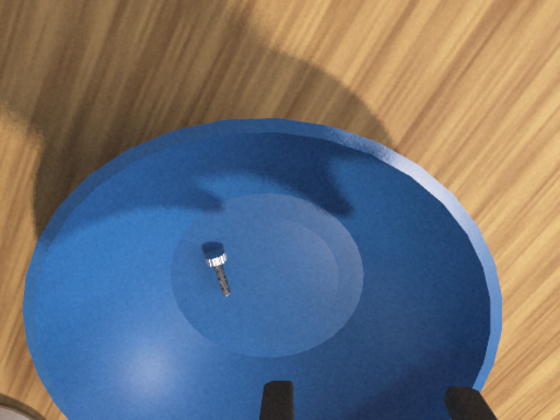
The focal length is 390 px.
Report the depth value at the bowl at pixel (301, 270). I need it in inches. 5
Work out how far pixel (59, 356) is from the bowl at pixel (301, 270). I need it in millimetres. 79
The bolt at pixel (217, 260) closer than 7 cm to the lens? No.
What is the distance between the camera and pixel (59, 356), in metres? 0.11
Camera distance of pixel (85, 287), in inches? 5
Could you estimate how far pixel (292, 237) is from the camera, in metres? 0.13
